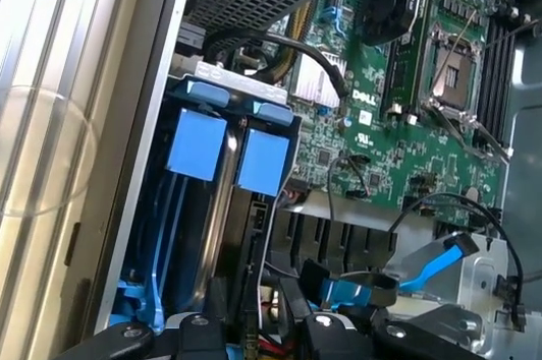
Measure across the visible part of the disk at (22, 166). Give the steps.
True size ≈ 9.3 cm
Edges: (22, 86), (22, 216)
Size in pixels = 216 − 86 = 130 px
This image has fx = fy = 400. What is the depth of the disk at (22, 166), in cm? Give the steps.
Depth = focal length × true size / size in pixels = 400 × 9.3 / 130 = 28.6 cm
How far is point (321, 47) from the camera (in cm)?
35.1
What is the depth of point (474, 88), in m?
0.42
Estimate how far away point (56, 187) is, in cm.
29.2
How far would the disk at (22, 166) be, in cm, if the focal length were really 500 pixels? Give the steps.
Depth = focal length × true size / size in pixels = 500 × 9.3 / 130 = 35.8 cm
